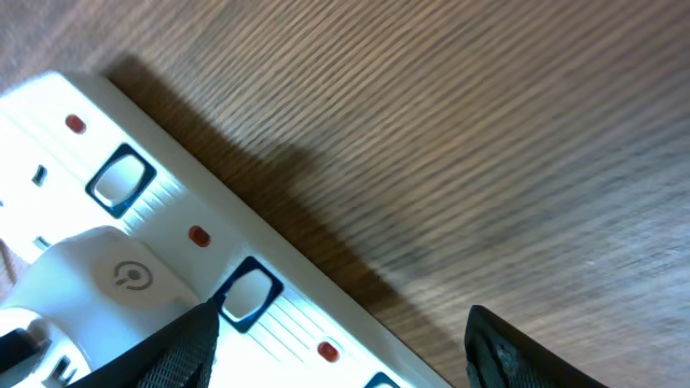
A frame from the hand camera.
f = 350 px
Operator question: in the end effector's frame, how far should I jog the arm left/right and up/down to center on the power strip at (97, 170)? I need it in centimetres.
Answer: left 7.9, up 3.1
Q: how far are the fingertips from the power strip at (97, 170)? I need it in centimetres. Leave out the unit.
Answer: 9.1
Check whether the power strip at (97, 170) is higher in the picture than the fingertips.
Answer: yes
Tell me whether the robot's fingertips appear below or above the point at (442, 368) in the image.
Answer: above
